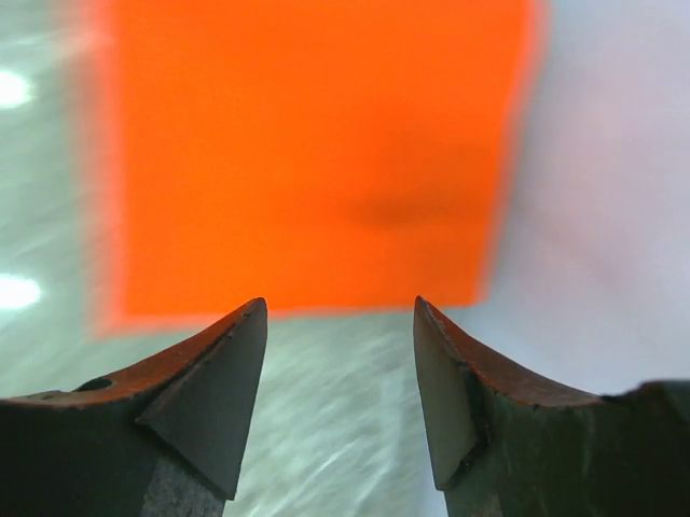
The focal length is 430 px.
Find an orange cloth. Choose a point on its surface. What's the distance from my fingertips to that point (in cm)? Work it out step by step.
Where the fingertips would meet: pixel (338, 309), depth ≈ 14.9 cm
Orange cloth: pixel (309, 145), depth ≈ 25.4 cm
Ahead = object depth - fingertip depth = 25.4 - 14.9 = 10.5 cm
Right of the fingertips ≈ -2.1 cm
Down from the fingertips ≈ -8.5 cm
Total distance = sqrt(ahead^2 + right^2 + down^2) = sqrt(10.5^2 + (-2.1)^2 + (-8.5)^2) = 13.7 cm
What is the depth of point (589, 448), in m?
0.04
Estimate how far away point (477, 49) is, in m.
0.27
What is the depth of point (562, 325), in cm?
27.9
